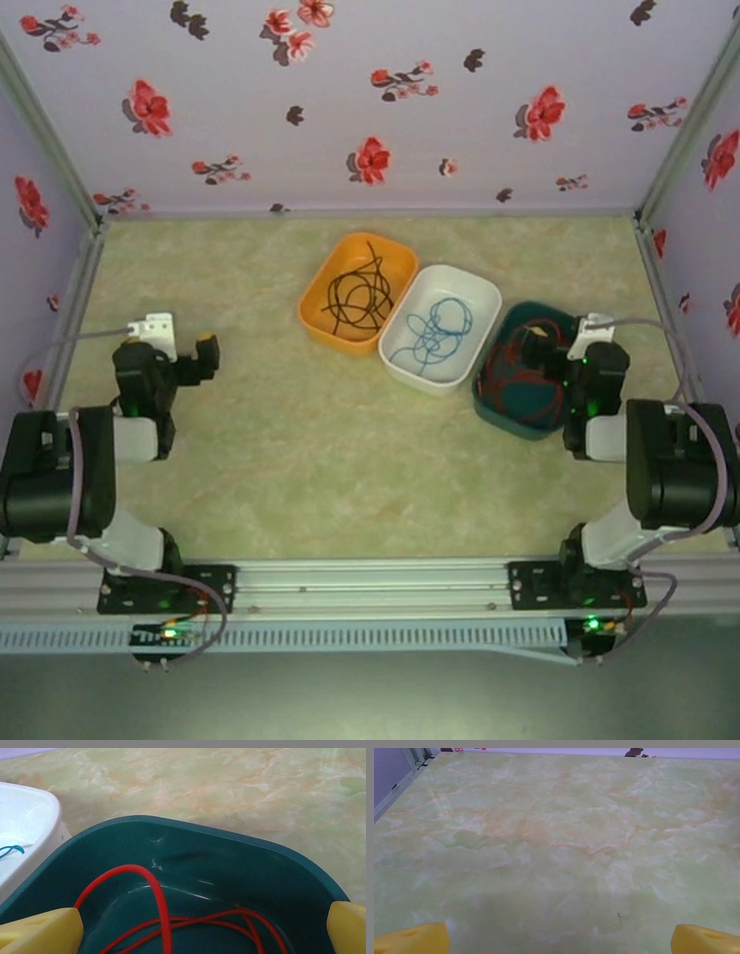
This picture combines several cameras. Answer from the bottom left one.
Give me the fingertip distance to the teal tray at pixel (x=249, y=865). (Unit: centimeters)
Around 6.1 cm
